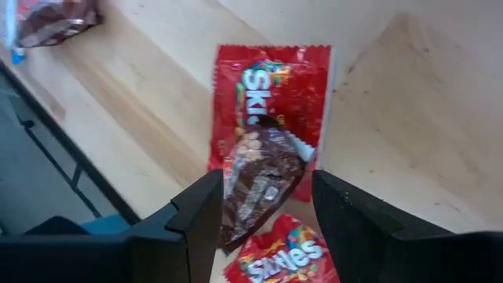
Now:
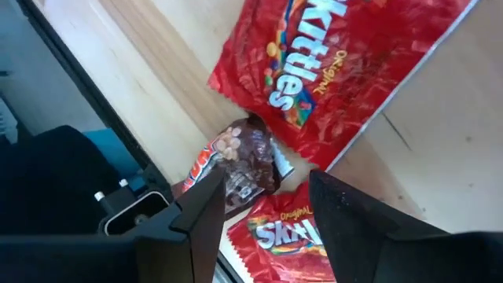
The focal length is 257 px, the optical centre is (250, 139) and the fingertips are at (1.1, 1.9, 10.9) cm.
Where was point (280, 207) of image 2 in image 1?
[263, 244]
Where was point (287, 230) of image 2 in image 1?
[271, 264]
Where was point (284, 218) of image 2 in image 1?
[266, 253]
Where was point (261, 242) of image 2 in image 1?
[253, 278]
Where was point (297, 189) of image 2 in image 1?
[273, 228]
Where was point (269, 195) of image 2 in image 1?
[254, 236]
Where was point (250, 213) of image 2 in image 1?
[240, 253]
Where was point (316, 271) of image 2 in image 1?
out of view
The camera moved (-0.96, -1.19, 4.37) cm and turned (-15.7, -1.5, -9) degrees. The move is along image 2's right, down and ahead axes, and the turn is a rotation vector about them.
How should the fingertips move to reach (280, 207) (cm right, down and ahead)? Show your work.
Same point in image 1: (263, 244)
Lens distortion: small
With the camera's turn undone = (263, 244) rotated by (15.7, 1.5, 9) degrees = (258, 170)
Parallax in y = 170 − 207 = -37 px
Pixels from centre = 170 − 139 = 31 px
Depth = (focal length × move down − pixels from centre × move ahead) / parallax = (257 × (-1.19) − 31 × 4.37) / (-37) = (-305.83 − 135.47) / (-37) = -441.3 / (-37) = 11.9 cm
Right of the camera = (x − centre x) × depth / focal length = (280 − 250) × 11.9 / 257 = 1.4 cm
Down from the camera = (y − centre y) × depth / focal length = (207 − 139) × 11.9 / 257 = 3.1 cm
Offset = (right, down, depth) − fingertips = (1.4, 3.1, 11.9) − (1.1, 1.9, 10.9) = (0.3, 1.2, 1.0) cm
Would closing now pinch that exact spot? maybe
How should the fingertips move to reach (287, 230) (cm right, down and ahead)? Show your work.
Same point in image 1: (271, 264)
Lens distortion: small
With the camera's turn undone = (271, 264) rotated by (15.7, 1.5, 9) degrees = (263, 188)
Parallax in y = 188 − 230 = -42 px
Pixels from centre = 188 − 139 = 49 px
Depth = (focal length × move down − pixels from centre × move ahead) / parallax = (257 × (-1.19) − 49 × 4.37) / (-42) = (-305.83 − 214.13) / (-42) = -519.96 / (-42) = 12.4 cm
Right of the camera = (x − centre x) × depth / focal length = (287 − 250) × 12.4 / 257 = 1.8 cm
Down from the camera = (y − centre y) × depth / focal length = (230 − 139) × 12.4 / 257 = 4.4 cm
Offset = (right, down, depth) − fingertips = (1.8, 4.4, 12.4) − (1.1, 1.9, 10.9) = (0.7, 2.5, 1.5) cm
Would closing now pinch that exact spot? no
